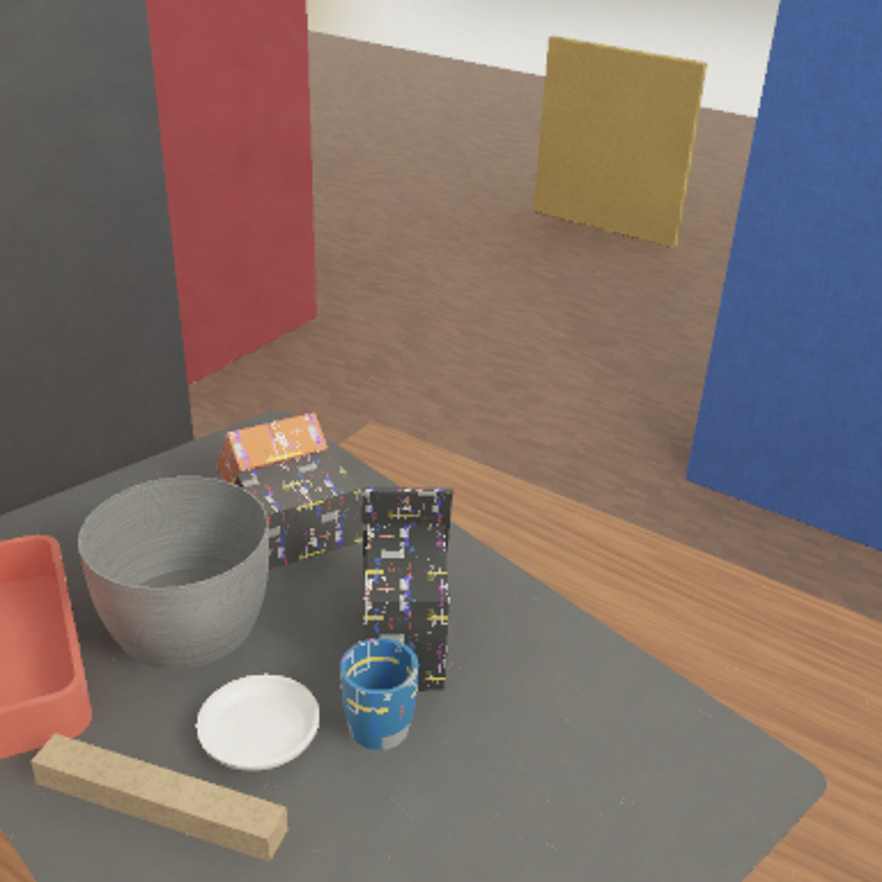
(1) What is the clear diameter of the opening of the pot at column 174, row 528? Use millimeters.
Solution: 136 mm.
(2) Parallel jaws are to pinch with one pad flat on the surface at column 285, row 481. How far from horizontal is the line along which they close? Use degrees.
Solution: 90°.
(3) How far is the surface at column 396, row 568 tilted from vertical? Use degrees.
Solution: 90°.
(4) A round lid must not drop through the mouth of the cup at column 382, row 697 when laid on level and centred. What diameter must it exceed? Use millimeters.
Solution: 47 mm.
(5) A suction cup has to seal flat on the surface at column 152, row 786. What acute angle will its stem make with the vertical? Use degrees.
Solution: 1°.
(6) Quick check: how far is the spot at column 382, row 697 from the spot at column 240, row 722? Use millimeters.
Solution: 119 mm.
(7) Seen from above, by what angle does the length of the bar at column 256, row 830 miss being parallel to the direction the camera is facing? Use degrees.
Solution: 72°.
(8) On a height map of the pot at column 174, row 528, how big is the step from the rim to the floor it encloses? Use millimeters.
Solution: 85 mm.
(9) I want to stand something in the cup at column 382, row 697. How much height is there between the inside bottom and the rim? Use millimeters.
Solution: 57 mm.
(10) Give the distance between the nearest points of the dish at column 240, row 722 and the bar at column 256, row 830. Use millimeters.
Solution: 24 mm.
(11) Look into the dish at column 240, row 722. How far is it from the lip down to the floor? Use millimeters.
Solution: 11 mm.
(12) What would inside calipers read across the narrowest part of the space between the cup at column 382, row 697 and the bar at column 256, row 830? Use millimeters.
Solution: 78 mm.
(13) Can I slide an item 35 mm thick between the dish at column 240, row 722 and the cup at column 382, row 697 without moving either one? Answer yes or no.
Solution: No.
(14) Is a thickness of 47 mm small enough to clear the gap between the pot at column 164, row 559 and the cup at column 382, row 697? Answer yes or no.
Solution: Yes.
